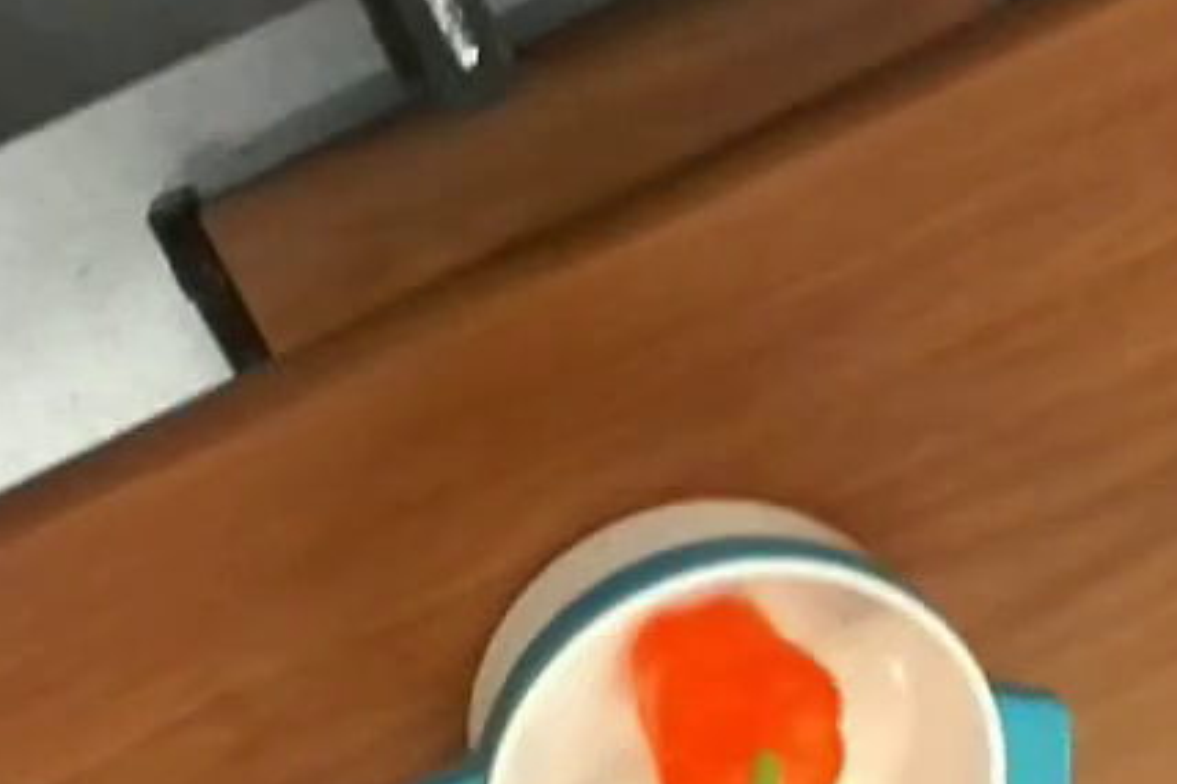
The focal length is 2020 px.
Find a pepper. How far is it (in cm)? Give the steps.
Location: (743, 705)
Edges: (644, 736), (835, 683)
Size in pixels = sqrt((835 - 644)^2 + (736 - 683)^2) = 198 px
Actual size: about 4.7 cm
Depth = focal length * actual size / size in pixels = 2020 * 4.7 / 198 = 47.9 cm
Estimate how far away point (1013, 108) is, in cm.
49.1
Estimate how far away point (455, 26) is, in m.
0.42
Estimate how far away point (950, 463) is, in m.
0.52
